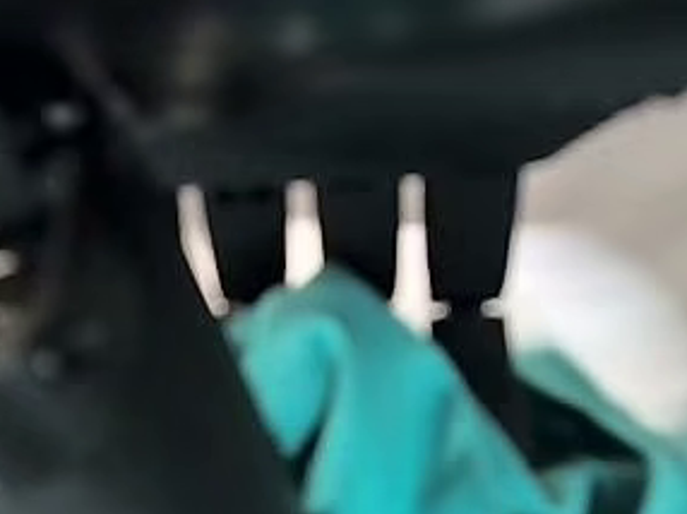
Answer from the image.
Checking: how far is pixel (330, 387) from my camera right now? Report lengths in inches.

Maybe 4 in.

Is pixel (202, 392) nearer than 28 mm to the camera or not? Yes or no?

no

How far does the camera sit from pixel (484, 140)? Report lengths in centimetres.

The camera is 8 cm from pixel (484, 140).

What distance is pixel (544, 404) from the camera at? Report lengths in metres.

0.14 m or so.

